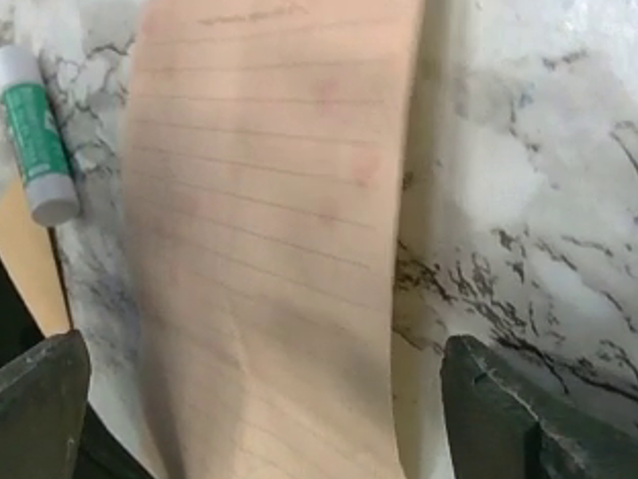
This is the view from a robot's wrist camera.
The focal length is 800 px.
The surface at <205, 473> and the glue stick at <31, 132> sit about 16.0 centimetres from each other.
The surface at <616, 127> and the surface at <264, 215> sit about 10.0 centimetres from each other.
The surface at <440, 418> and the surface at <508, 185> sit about 5.0 centimetres from each other.
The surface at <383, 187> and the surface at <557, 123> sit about 4.3 centimetres from each other.
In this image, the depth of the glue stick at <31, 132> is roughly 32.0 centimetres.
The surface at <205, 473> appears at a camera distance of 24.6 centimetres.
